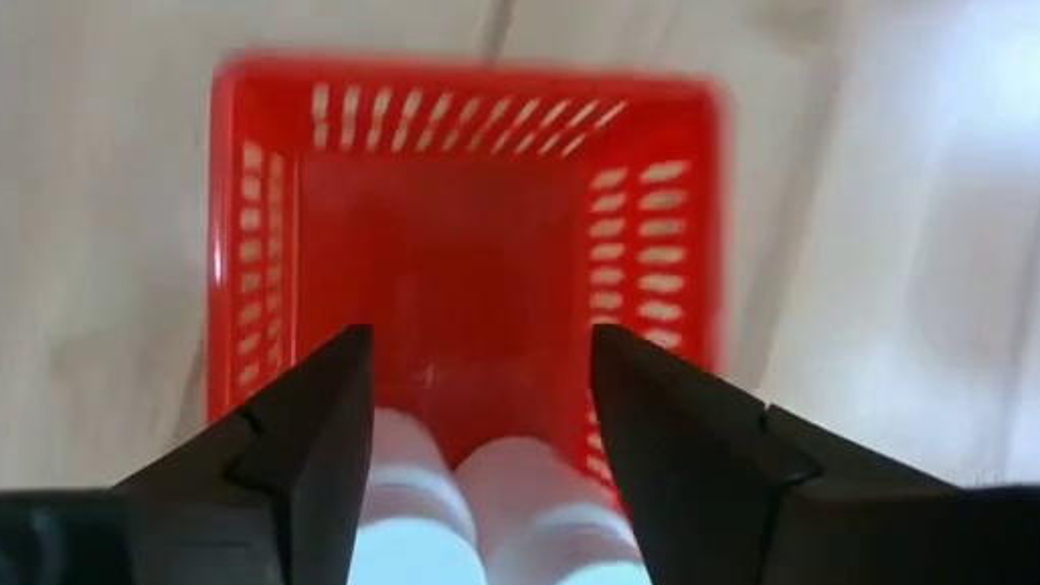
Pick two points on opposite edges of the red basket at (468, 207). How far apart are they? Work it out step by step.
Actual span ≈ 10.9 cm
Opposite edges: (212, 261), (717, 282)
Span in pixels = √((717 - 212)² + (282 - 261)²) = 505 px
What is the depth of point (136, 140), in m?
0.182
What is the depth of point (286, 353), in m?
0.181
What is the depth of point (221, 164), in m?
0.125
